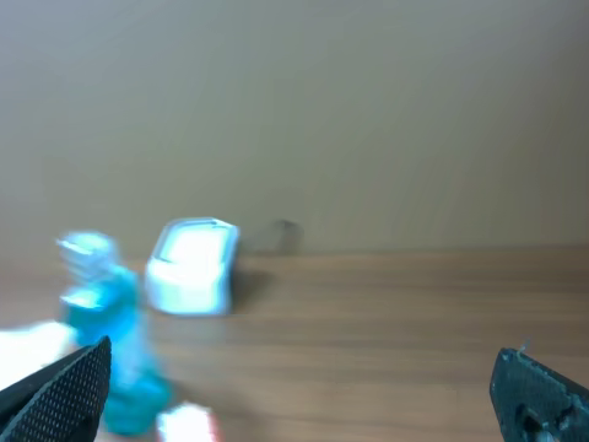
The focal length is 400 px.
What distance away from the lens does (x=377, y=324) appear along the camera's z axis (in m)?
0.452

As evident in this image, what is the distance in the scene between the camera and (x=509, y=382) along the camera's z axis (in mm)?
86

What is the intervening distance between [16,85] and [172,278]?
1.426ft

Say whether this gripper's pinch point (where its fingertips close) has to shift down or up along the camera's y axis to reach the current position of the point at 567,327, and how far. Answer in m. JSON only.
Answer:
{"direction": "down", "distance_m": 0.075}

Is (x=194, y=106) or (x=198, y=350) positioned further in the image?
(x=194, y=106)

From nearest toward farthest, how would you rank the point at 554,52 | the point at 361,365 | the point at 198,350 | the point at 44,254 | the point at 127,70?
the point at 361,365 → the point at 198,350 → the point at 554,52 → the point at 127,70 → the point at 44,254

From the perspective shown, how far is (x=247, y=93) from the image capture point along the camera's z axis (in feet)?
1.928

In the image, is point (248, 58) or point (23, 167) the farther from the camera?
point (23, 167)

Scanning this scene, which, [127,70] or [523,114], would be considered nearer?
[523,114]

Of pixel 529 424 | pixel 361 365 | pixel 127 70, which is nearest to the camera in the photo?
pixel 529 424

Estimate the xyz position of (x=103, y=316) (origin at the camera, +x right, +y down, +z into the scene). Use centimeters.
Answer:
(-14.7, 7.3, 30.8)

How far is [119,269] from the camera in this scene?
335mm

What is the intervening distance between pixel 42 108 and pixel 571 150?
31.81 inches

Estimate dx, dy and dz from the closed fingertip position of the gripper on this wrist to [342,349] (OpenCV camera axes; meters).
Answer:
(0.050, 0.101, 0.326)

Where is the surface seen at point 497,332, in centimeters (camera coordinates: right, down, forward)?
(21.2, 11.6, 41.0)

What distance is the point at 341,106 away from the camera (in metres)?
0.571

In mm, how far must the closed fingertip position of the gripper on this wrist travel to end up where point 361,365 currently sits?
324

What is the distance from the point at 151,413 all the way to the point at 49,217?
52.4 centimetres

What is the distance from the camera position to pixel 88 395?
0.087 m

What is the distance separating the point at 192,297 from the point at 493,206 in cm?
45.0

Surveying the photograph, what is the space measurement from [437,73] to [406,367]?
38.4 centimetres

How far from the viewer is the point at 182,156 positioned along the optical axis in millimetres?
641

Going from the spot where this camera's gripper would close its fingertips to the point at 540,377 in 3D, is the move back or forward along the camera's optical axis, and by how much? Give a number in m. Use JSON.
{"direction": "back", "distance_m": 0.019}

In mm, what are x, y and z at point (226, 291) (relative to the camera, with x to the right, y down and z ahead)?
(-87, 90, 511)

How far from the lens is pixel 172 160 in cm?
64.7

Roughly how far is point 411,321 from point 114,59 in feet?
1.841

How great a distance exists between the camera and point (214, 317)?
0.512 metres
